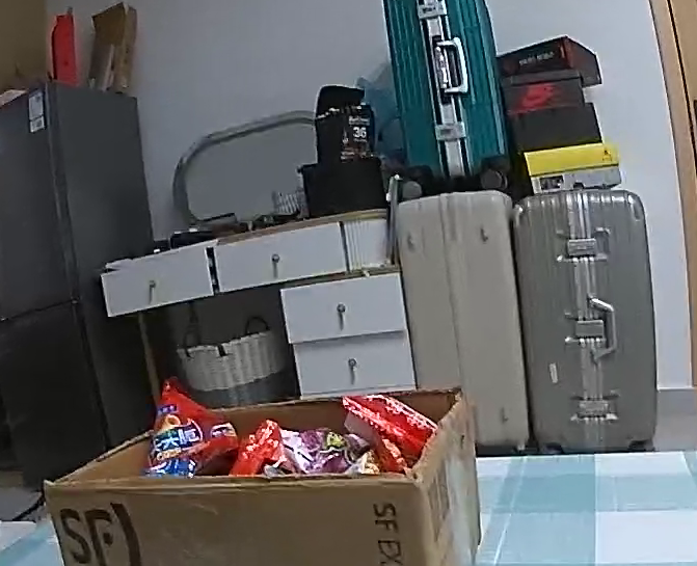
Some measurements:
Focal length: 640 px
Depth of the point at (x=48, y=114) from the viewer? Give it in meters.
2.185 meters
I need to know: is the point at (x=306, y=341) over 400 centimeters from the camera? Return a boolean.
false
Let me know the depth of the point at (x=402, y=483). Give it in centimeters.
24.7 centimeters
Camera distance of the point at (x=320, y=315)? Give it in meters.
2.098 meters
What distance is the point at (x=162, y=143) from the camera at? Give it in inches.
104.1 inches
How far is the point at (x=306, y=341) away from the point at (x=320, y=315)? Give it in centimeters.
10.2 centimeters
